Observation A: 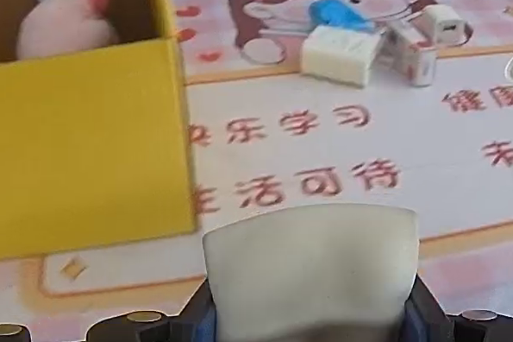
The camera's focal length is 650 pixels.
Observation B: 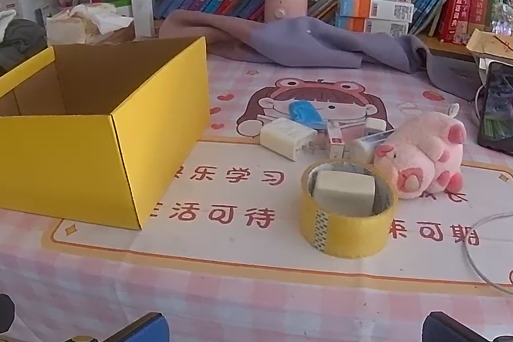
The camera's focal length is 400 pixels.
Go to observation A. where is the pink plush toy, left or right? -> Left
